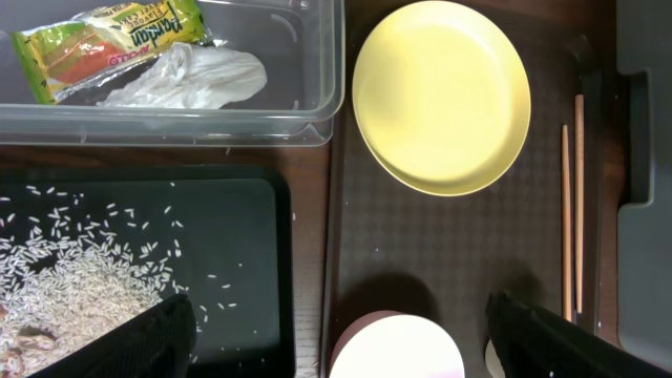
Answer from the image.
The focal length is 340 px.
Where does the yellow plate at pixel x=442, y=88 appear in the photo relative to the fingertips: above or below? Above.
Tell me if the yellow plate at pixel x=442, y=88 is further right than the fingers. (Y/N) Y.
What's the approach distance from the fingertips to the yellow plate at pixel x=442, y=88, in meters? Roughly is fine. Around 0.28 m.
